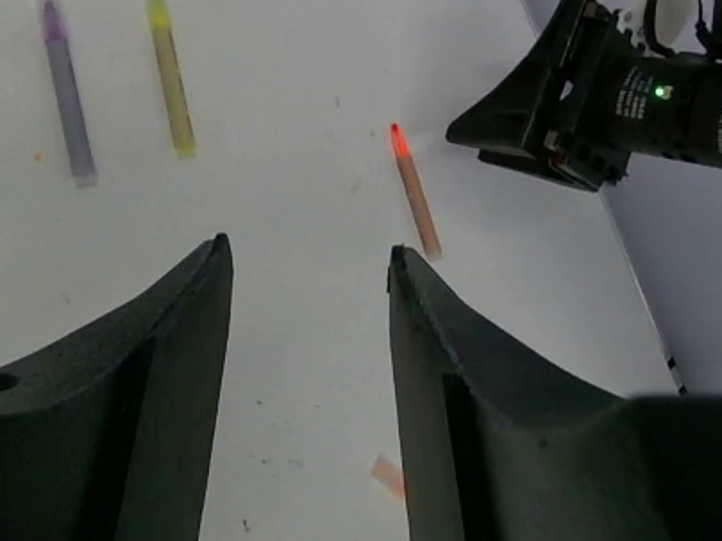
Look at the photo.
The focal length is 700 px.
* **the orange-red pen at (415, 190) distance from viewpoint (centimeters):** 51.9
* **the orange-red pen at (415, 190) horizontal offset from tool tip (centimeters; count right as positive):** 5.9
